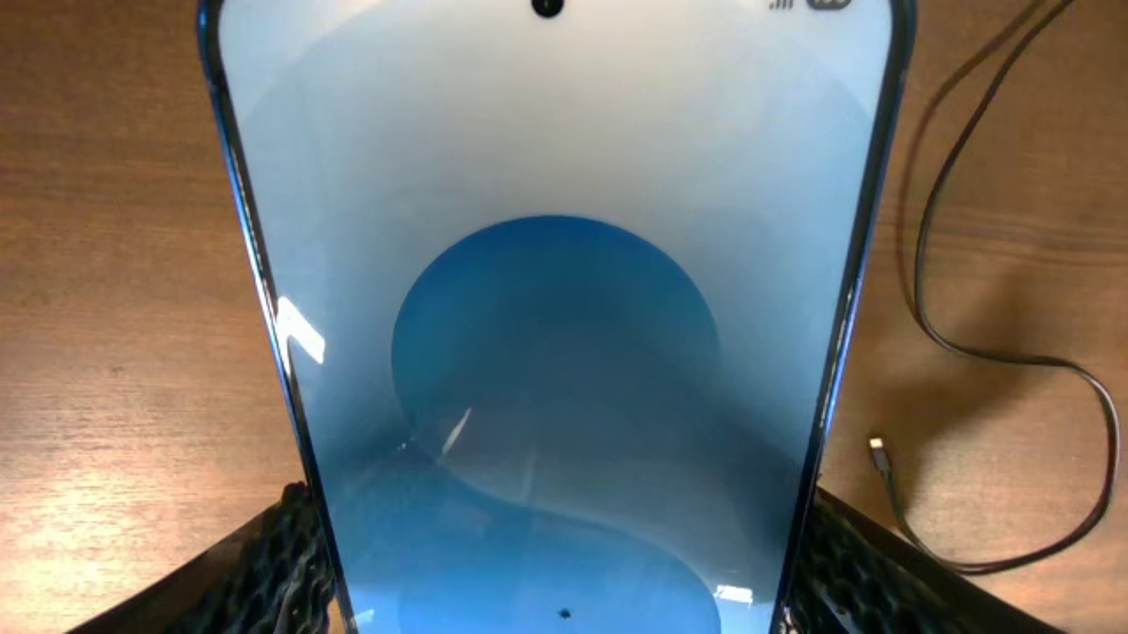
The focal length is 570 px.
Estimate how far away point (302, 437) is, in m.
0.082
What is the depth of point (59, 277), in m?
0.314
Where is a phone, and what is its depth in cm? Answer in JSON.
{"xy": [557, 182], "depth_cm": 6.8}
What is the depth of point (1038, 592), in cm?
45.7
